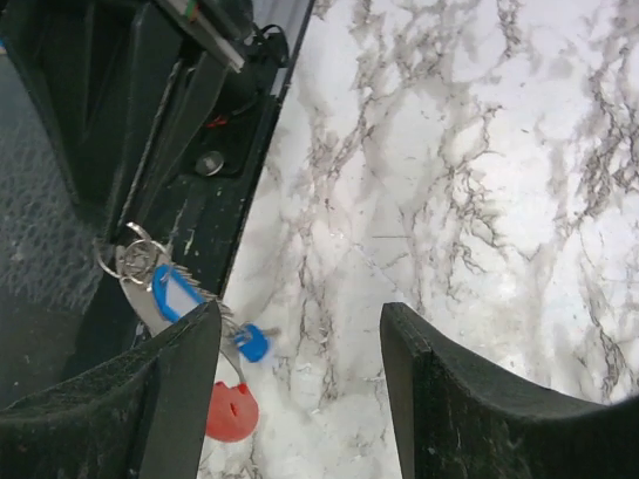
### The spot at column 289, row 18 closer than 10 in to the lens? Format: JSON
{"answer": false}

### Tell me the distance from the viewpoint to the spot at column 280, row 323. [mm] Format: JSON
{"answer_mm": 384}

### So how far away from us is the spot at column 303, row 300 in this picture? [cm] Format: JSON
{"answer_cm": 39.0}

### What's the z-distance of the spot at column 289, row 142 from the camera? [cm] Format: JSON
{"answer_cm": 47.4}

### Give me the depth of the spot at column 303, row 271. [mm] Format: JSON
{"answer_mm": 402}

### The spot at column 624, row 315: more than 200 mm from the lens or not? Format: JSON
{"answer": true}

